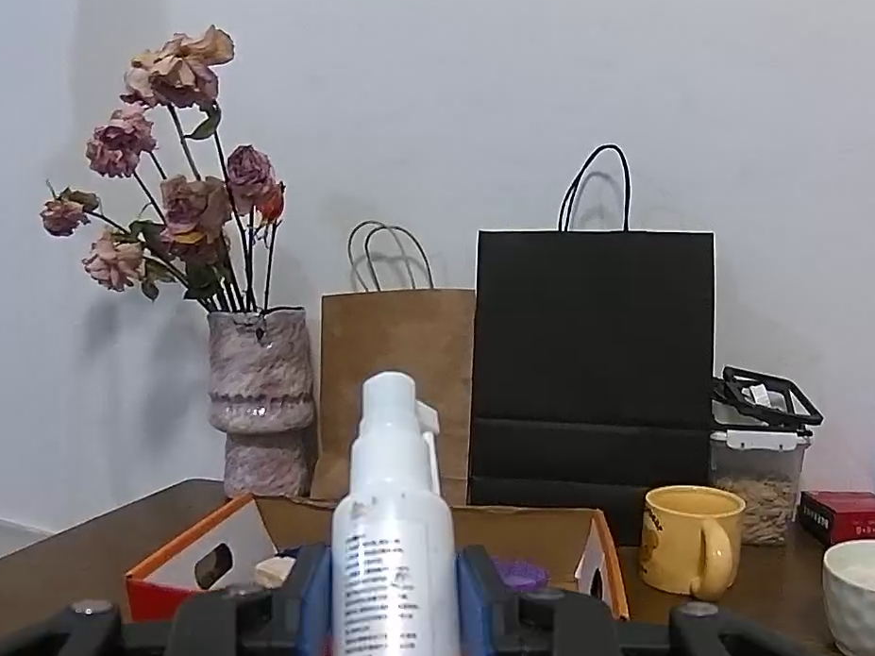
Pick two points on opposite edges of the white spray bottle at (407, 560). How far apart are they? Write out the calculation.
Actual size ≈ 2.4 cm
Endpoints: (332, 560), (455, 560)
Size in pixels = 455 − 332 = 123 px
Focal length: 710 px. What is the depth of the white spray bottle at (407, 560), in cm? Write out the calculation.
Depth = focal length × actual size ÷ size in pixels = 710 × 2.4 ÷ 123 = 13.9 cm
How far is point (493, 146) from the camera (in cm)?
80.2
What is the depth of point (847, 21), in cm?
62.5
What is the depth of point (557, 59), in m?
0.760
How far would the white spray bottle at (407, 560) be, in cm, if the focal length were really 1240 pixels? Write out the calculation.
Depth = focal length × actual size ÷ size in pixels = 1240 × 2.4 ÷ 123 = 24.2 cm
